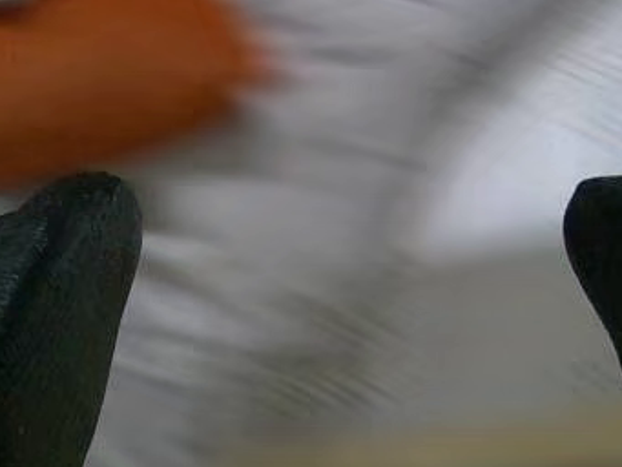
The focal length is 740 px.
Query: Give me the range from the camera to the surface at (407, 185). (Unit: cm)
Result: 49 cm.
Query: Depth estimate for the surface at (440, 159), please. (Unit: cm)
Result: It's roughly 51 cm from the lens.
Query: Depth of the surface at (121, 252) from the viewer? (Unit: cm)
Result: Depth: 10 cm.
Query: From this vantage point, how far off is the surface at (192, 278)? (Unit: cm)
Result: 43 cm from the camera.
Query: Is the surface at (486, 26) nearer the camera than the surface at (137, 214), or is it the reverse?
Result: The surface at (137, 214) is closer.
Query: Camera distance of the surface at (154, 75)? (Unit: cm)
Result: I'd estimate 41 cm.
